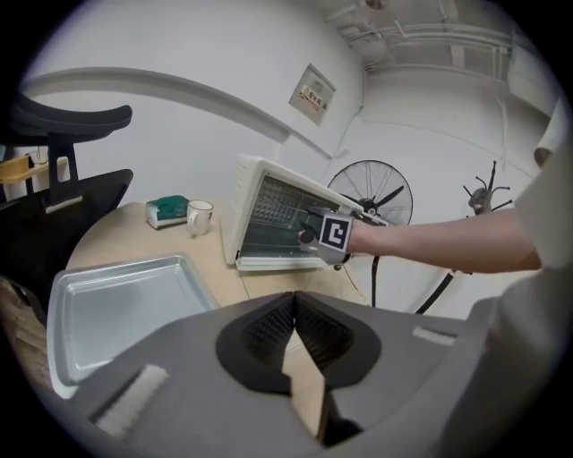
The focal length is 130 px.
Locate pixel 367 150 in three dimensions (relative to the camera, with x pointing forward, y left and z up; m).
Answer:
(1.305, -0.901, 0.891)

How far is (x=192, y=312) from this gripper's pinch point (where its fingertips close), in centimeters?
21.5

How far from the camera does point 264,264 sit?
1.137 feet

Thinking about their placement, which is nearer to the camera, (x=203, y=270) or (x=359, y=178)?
(x=203, y=270)

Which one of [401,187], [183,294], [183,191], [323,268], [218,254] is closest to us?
[183,294]

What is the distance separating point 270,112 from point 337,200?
1134mm

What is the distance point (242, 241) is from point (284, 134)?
4.459ft

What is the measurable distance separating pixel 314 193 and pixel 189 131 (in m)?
1.200

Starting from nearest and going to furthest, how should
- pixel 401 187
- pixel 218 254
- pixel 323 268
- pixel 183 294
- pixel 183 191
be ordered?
pixel 183 294 < pixel 218 254 < pixel 323 268 < pixel 401 187 < pixel 183 191

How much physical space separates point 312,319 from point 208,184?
4.404ft

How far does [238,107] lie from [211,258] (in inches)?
50.28

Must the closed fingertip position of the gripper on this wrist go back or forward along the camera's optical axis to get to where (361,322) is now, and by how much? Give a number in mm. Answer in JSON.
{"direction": "back", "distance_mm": 53}

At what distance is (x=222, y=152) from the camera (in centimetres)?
103.3

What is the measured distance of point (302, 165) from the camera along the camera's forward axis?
4.740 feet

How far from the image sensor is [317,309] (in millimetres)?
79

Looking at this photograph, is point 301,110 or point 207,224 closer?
point 207,224

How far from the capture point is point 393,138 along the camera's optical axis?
1.085m

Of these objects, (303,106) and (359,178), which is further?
(303,106)

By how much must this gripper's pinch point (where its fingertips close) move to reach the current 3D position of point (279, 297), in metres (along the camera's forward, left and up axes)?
(-0.012, 0.015, 0.000)

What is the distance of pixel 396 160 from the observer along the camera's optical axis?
1.086 metres

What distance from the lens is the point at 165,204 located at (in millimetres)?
323

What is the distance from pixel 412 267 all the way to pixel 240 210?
1432 mm

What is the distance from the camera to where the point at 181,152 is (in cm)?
84.4

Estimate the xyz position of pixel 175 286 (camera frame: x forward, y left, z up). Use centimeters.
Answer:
(20.7, 22.5, -11.6)

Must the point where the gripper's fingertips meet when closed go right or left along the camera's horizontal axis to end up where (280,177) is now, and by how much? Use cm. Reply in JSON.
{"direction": "left", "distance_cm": 2.5}

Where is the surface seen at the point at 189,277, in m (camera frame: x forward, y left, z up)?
(0.235, 0.208, -0.104)

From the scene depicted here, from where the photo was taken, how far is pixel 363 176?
2.993ft
